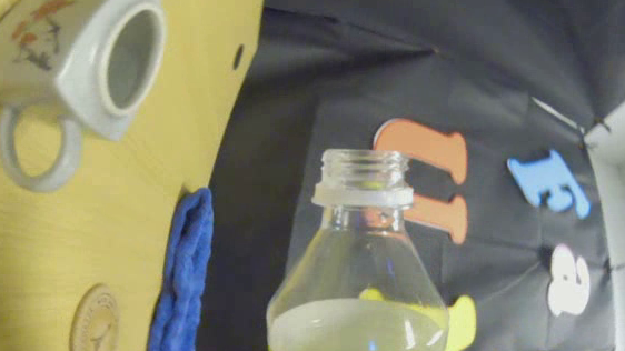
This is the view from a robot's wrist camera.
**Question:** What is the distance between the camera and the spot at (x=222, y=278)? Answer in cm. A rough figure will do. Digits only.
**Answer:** 65

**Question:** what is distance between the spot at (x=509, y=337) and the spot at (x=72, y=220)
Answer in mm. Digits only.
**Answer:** 959

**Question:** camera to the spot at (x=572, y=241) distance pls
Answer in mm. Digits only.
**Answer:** 967

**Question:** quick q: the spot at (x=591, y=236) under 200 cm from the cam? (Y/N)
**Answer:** Y.

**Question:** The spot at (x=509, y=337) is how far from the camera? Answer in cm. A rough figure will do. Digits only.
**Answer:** 73

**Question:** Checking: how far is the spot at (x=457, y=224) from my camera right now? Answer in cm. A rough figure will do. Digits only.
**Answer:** 84

